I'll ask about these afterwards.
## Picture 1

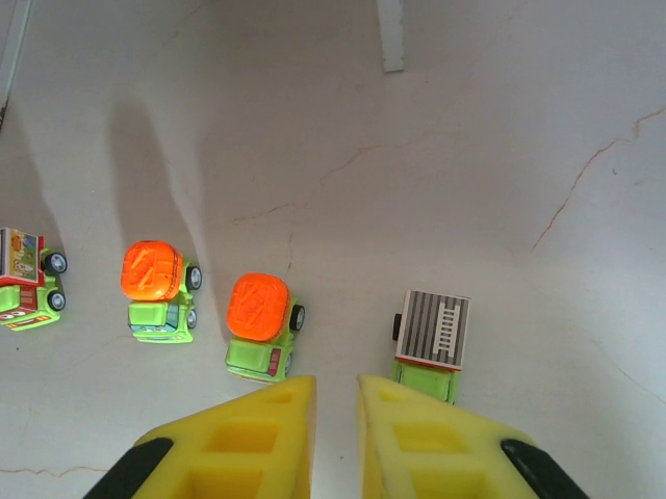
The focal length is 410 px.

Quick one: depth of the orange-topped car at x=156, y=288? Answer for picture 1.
192 millimetres.
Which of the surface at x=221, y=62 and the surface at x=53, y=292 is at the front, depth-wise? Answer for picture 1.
The surface at x=53, y=292.
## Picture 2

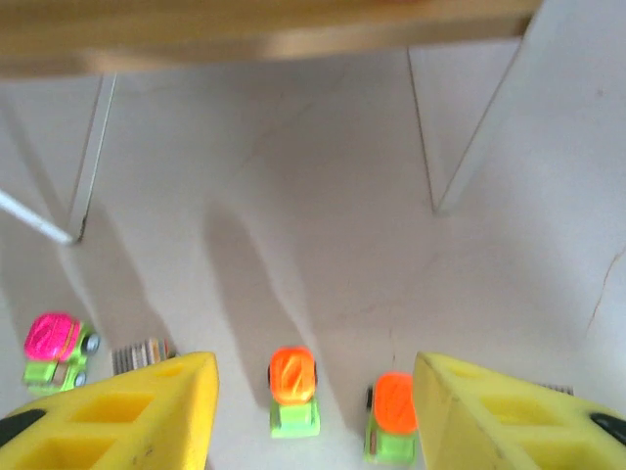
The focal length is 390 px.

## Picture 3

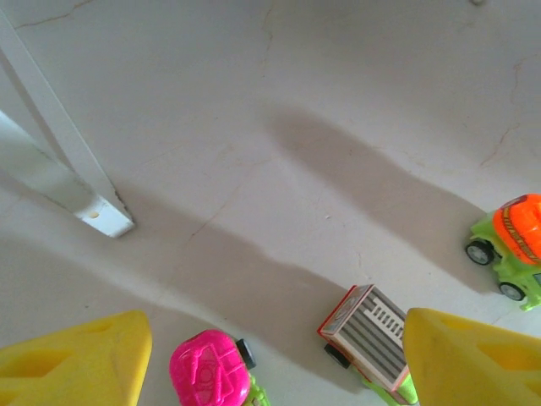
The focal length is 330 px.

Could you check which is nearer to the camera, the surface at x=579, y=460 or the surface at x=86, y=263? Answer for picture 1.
The surface at x=579, y=460.
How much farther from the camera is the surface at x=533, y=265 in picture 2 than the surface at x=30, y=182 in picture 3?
168 millimetres.
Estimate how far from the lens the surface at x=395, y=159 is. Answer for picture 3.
189 millimetres.
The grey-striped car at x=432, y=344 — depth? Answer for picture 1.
160 millimetres.
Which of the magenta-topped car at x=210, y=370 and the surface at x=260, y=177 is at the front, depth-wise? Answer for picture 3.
The magenta-topped car at x=210, y=370.
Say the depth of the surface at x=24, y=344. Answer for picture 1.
236 millimetres.
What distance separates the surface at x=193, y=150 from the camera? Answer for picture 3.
180 millimetres.
